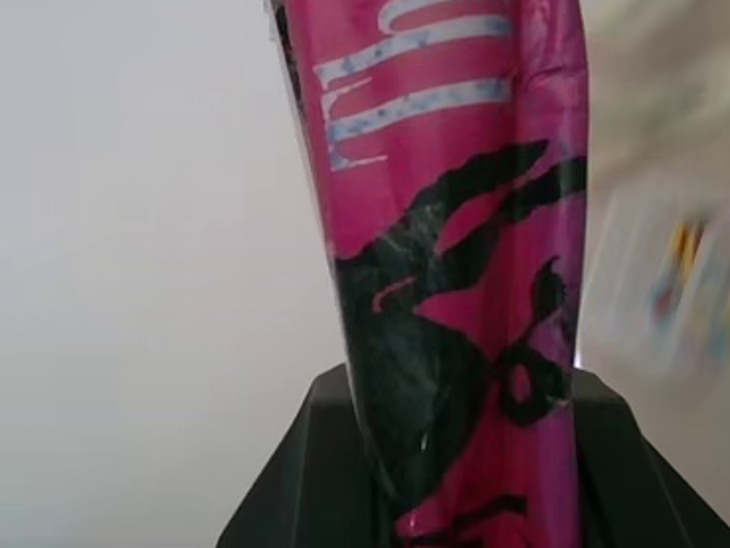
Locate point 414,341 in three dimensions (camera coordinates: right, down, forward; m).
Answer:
(0.004, 0.005, 0.061)

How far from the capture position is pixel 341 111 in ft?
0.214

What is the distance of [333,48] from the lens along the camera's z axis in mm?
65

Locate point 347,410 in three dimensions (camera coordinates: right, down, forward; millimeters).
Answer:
(-2, 13, 73)

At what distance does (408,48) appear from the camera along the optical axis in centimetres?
6.3

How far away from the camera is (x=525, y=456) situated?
62 millimetres

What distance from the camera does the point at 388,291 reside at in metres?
0.062

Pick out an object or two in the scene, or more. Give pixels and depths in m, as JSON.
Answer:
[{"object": "bright pink paperback book", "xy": [432, 137], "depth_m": 0.062}]

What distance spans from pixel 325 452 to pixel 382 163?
0.084 ft

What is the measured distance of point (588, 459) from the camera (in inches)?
2.71

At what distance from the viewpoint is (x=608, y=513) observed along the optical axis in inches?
2.49

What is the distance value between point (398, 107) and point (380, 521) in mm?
34

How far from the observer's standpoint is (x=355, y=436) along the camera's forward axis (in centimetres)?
7.0

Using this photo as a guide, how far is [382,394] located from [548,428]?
0.54 inches
